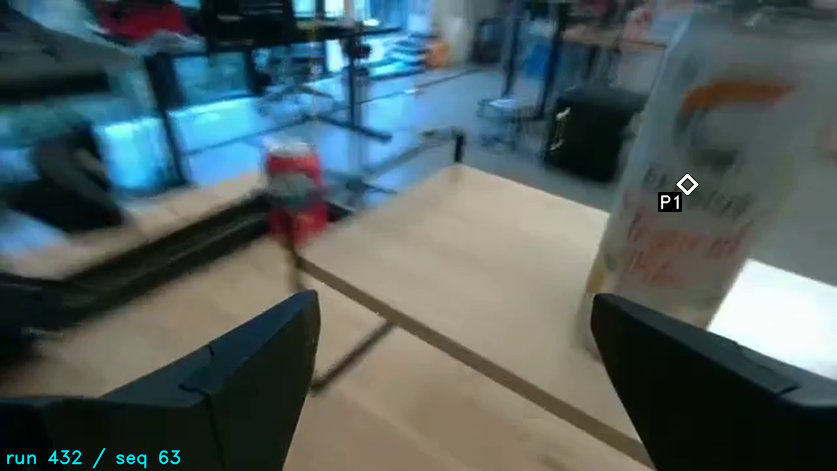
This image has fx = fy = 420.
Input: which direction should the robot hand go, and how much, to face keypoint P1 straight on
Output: right: 3.3 inches / up: 0.8 inches
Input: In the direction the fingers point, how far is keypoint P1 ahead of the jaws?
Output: ~2.0 inches
